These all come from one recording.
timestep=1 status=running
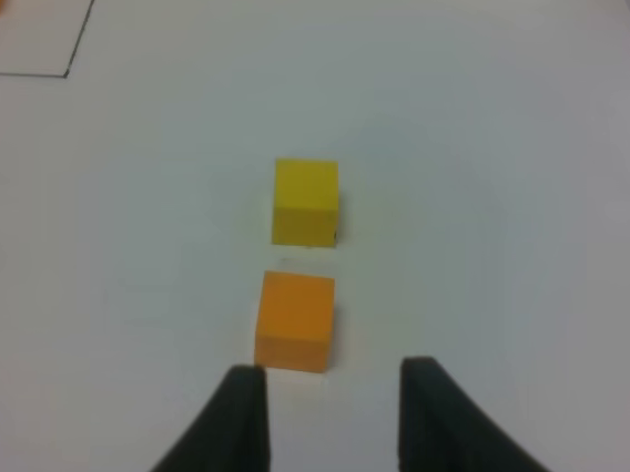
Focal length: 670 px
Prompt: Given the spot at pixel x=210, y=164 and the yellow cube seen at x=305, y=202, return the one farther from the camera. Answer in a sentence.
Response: Between the spot at pixel x=210, y=164 and the yellow cube seen at x=305, y=202, the more distant from the lens is the spot at pixel x=210, y=164.

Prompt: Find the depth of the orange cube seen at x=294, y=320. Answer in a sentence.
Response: The estimated depth of the orange cube seen at x=294, y=320 from the camera is 36 cm.

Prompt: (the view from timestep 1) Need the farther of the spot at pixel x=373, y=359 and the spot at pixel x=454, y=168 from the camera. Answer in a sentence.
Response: Of the spot at pixel x=373, y=359 and the spot at pixel x=454, y=168, the one farther from the camera is the spot at pixel x=454, y=168.

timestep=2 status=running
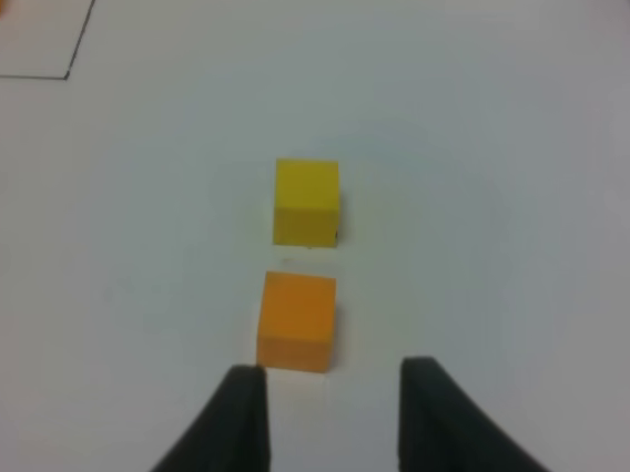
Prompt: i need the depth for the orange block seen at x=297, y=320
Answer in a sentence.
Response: From where the picture was taken, the orange block seen at x=297, y=320 is about 36 cm away.

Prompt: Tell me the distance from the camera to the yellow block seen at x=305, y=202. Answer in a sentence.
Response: The yellow block seen at x=305, y=202 is at a depth of 41 cm.

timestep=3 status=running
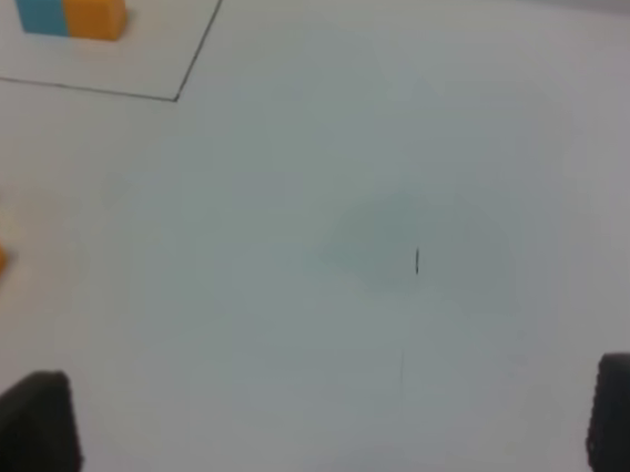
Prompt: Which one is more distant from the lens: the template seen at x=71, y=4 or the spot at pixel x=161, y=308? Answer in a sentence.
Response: Looking at the template seen at x=71, y=4 and the spot at pixel x=161, y=308, the one further back is the template seen at x=71, y=4.

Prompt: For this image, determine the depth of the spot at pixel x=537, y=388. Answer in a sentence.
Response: The camera sees the spot at pixel x=537, y=388 at a depth of 41 cm.

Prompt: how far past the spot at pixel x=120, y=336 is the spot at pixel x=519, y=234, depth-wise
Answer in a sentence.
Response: The spot at pixel x=519, y=234 sits deeper in the scene than the spot at pixel x=120, y=336, by 7 cm.

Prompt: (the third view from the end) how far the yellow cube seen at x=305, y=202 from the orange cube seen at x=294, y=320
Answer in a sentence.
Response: The orange cube seen at x=294, y=320 lies at a distance from the yellow cube seen at x=305, y=202 of about 8 cm.

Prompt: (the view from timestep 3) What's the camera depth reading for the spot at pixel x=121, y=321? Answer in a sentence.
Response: The z-distance from the camera to the spot at pixel x=121, y=321 is 42 cm.

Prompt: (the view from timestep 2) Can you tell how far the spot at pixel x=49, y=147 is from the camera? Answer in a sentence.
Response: In camera coordinates, the spot at pixel x=49, y=147 has a depth of 48 cm.

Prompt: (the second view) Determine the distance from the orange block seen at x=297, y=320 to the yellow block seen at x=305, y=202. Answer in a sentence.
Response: The orange block seen at x=297, y=320 and the yellow block seen at x=305, y=202 are 8 cm apart.

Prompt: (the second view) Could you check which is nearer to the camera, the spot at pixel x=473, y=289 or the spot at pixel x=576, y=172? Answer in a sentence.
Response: Between the spot at pixel x=473, y=289 and the spot at pixel x=576, y=172, the one closer to the camera is the spot at pixel x=473, y=289.

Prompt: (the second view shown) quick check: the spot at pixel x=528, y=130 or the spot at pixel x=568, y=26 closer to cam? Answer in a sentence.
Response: Of the two, the spot at pixel x=528, y=130 and the spot at pixel x=568, y=26, the one nearest the camera is the spot at pixel x=528, y=130.

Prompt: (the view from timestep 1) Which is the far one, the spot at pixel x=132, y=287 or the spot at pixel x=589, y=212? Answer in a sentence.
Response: Measured from the camera, the farther of the spot at pixel x=132, y=287 and the spot at pixel x=589, y=212 is the spot at pixel x=589, y=212.

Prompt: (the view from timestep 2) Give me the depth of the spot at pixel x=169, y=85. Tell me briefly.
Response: The spot at pixel x=169, y=85 sits 53 cm from the camera.

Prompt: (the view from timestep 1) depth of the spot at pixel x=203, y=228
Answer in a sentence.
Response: In camera coordinates, the spot at pixel x=203, y=228 has a depth of 45 cm.

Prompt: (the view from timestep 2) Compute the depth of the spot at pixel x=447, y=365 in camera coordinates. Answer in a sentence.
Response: The estimated depth of the spot at pixel x=447, y=365 from the camera is 40 cm.

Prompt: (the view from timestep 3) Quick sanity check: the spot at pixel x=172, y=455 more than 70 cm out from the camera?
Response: No.

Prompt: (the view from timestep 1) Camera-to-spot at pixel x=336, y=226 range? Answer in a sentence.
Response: Measured from the camera, the spot at pixel x=336, y=226 is 43 cm away.

